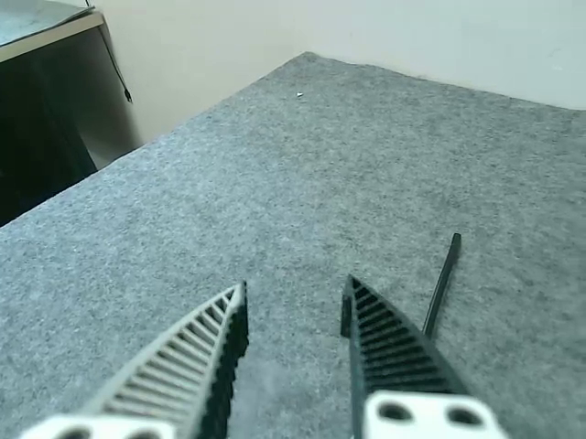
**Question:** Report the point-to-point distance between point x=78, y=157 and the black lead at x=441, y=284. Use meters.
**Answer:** 1.149

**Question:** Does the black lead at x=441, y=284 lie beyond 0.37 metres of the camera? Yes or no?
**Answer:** No

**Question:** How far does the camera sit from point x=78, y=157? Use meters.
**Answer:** 1.160

